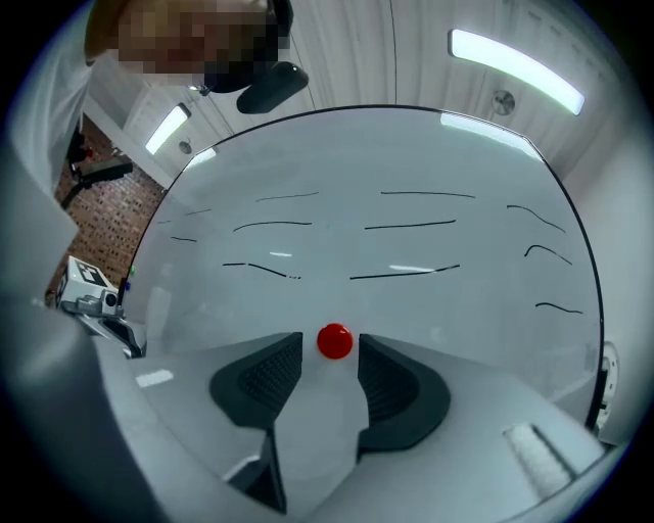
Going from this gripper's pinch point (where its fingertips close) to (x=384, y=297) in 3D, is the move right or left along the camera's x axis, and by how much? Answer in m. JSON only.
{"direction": "right", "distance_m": 0.071}

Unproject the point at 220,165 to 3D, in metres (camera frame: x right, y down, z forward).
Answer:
(-0.349, -0.299, 0.391)

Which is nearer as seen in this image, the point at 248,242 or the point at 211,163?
the point at 248,242

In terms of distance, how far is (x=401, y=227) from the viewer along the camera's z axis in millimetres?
194

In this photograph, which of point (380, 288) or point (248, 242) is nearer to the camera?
point (380, 288)

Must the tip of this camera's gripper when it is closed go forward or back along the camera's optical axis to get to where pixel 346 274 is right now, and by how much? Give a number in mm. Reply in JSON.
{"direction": "forward", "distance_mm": 81}

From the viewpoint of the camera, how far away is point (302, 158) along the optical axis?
0.294m

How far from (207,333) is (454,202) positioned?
1.433ft

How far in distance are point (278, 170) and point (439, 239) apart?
327 millimetres

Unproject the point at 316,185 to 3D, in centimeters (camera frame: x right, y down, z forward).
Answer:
(-2.2, -12.8, 25.4)

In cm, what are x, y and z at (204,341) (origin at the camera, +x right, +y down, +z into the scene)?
(-20.2, 13.5, 19.3)

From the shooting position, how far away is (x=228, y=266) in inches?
9.22

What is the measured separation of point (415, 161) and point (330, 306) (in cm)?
28.4

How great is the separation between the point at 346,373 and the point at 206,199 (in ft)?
1.575

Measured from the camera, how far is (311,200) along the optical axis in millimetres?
244

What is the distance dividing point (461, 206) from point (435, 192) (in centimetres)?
4.5

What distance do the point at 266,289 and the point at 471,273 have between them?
0.890 feet

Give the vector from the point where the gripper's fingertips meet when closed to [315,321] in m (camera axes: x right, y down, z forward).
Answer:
(-0.009, 0.021, 0.069)

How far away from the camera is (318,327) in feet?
0.563

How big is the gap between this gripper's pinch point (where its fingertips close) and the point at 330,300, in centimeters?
7.4

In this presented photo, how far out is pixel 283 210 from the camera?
0.249 meters

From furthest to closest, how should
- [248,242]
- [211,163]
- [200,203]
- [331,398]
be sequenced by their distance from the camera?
[211,163], [200,203], [248,242], [331,398]

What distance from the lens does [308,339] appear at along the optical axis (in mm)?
169

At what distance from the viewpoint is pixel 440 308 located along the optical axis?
0.148 m

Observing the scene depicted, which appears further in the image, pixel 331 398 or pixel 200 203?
pixel 200 203

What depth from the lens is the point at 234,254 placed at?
239 millimetres

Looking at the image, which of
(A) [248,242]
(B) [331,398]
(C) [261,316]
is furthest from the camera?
(A) [248,242]
